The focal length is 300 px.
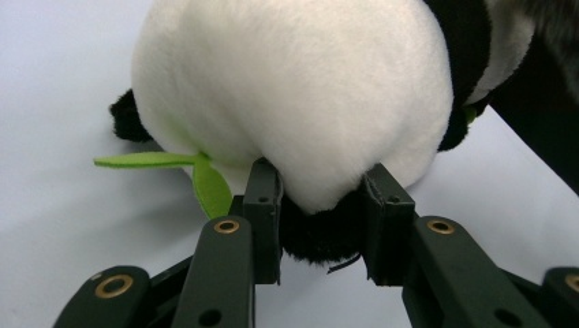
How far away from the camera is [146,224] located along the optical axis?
13.8cm

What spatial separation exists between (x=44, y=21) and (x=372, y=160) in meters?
0.200

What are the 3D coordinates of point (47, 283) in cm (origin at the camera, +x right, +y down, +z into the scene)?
(-9.1, 4.6, 11.1)

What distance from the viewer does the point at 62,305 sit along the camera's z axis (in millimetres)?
110

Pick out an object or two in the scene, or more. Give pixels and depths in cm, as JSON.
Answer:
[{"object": "green felt leaf", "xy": [205, 181], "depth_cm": 11.4}]

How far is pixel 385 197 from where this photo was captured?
0.076 meters

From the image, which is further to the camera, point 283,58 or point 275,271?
point 283,58

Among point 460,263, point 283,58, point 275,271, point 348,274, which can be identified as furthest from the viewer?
point 348,274

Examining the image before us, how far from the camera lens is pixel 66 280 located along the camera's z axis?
114 mm

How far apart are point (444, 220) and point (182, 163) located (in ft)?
0.295

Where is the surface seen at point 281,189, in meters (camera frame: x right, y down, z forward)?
(-0.002, 0.008, 0.087)

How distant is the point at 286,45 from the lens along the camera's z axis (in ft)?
0.322

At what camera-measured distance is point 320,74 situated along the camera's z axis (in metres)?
0.100

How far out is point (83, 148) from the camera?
143 millimetres

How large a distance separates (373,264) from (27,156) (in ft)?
0.492

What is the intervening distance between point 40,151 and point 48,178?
0.048ft

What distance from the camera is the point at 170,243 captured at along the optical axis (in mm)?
139

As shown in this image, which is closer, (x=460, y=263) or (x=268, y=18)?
(x=460, y=263)
